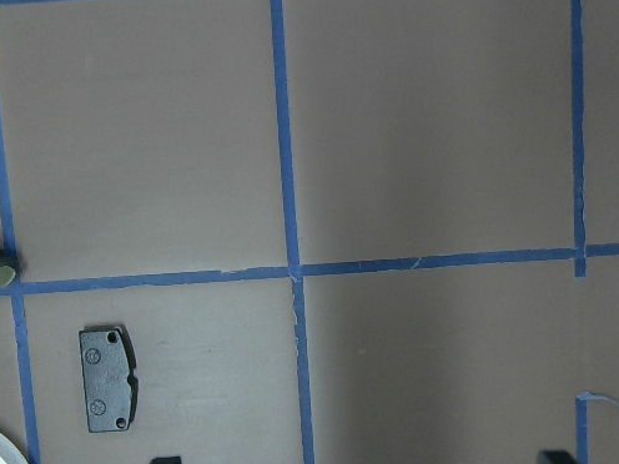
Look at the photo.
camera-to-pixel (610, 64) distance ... 48.5 centimetres.
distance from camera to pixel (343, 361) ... 49.8 centimetres.
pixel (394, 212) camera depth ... 49.1 centimetres.
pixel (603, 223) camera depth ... 49.1 centimetres.
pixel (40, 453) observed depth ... 50.2 centimetres.
